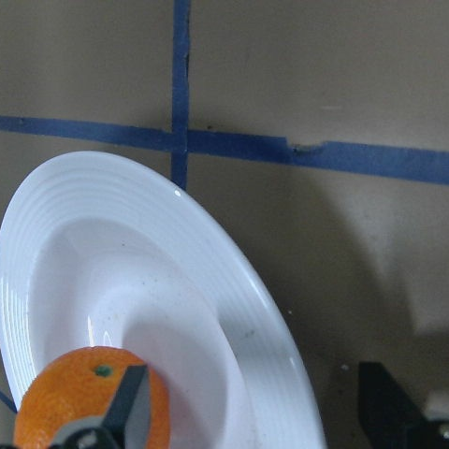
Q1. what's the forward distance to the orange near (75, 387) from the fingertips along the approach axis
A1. Projected onto the approach axis, the distance from the fingertips to the orange near (75, 387) comes to 2.9 cm.

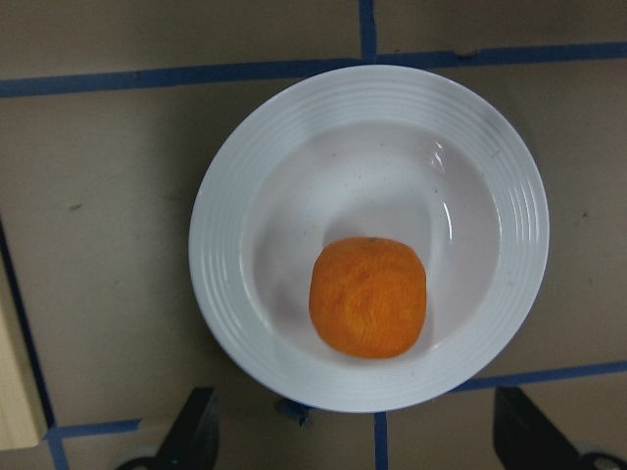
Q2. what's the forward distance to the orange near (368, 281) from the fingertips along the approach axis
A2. Projected onto the approach axis, the distance from the fingertips to the orange near (368, 281) comes to 10.8 cm.

